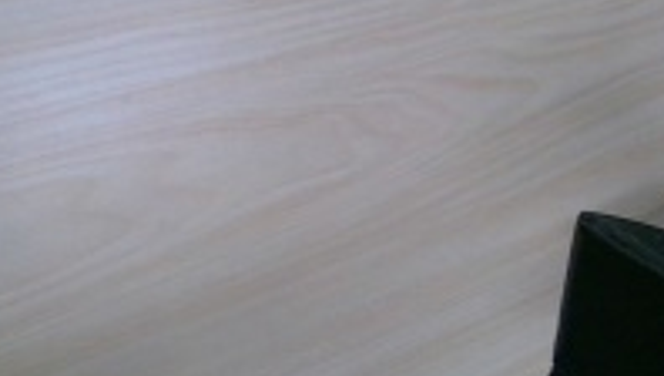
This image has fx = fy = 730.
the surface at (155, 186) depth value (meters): 0.30
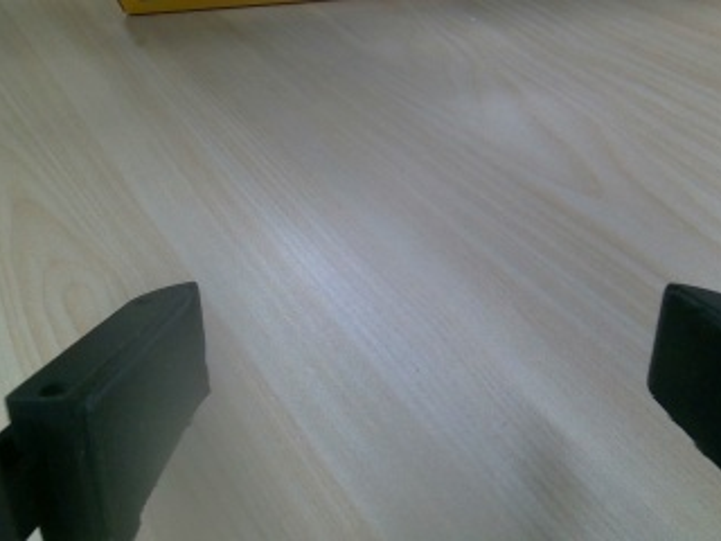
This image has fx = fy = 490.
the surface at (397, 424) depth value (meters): 0.14
